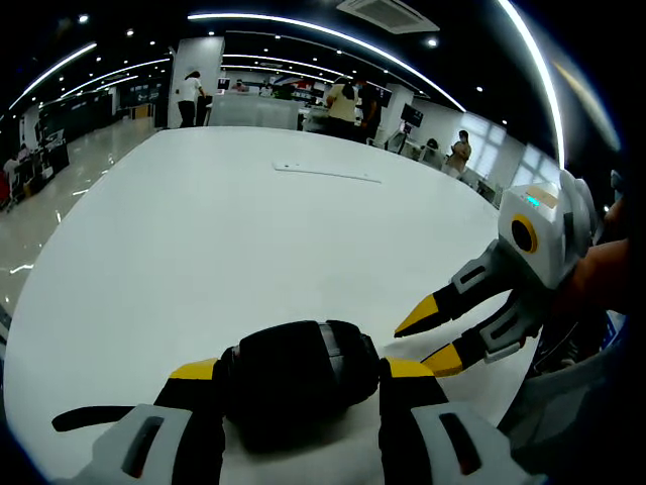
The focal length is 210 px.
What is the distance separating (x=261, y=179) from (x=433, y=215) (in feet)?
1.298

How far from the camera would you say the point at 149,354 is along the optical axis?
0.123m

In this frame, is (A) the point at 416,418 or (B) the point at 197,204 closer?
(A) the point at 416,418

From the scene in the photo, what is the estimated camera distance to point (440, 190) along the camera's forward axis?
0.677 meters

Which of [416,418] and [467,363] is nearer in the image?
[416,418]

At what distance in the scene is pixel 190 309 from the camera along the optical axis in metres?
0.164

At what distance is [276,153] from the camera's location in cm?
52.6

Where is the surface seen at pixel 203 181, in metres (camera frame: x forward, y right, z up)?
(0.339, -0.197, 0.137)

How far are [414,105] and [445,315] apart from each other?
802.2 cm

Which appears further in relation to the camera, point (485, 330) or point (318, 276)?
point (318, 276)

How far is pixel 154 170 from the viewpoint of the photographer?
13.76 inches

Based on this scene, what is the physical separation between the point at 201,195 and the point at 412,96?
303.63 inches

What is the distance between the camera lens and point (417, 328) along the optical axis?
0.171 meters

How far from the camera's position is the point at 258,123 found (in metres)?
0.945

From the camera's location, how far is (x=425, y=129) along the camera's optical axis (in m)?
5.271

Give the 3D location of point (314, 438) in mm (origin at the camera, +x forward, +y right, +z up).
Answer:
(111, 2, -126)

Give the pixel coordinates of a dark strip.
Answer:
[86, 416]

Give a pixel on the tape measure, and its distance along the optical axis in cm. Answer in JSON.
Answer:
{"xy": [294, 388], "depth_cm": 7.1}

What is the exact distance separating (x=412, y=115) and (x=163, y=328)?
513.2 cm
